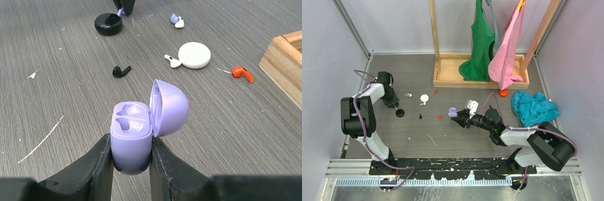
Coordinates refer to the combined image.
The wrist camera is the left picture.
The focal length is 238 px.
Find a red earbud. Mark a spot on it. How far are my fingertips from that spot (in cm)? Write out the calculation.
Where the fingertips would meet: at (131, 140), depth ≈ 14.9 cm
Red earbud: at (240, 73), depth ≈ 34.4 cm
Ahead = object depth − fingertip depth = 34.4 − 14.9 = 19.5 cm
Right of the fingertips ≈ 15.6 cm
Down from the fingertips ≈ -7.4 cm
Distance = √(ahead² + right² + down²) = √(19.5² + 15.6² + (-7.4)²) = 26.0 cm
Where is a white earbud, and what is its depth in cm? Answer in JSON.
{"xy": [172, 60], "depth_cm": 36.1}
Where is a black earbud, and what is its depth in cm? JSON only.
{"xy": [121, 72], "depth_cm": 35.1}
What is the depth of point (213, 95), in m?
0.33
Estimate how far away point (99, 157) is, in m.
0.10
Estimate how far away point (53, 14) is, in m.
0.46
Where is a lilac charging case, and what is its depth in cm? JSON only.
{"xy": [133, 133], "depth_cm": 11.0}
